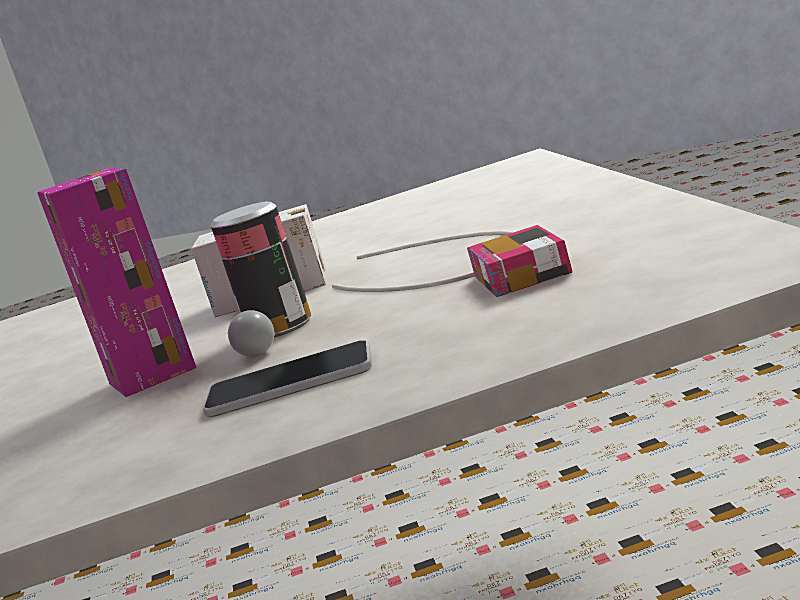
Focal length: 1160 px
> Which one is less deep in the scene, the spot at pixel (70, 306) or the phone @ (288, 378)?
phone @ (288, 378)
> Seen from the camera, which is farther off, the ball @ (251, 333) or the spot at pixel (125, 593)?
spot at pixel (125, 593)
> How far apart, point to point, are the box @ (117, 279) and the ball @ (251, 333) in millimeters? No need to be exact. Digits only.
132
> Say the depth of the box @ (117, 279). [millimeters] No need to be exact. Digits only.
1050
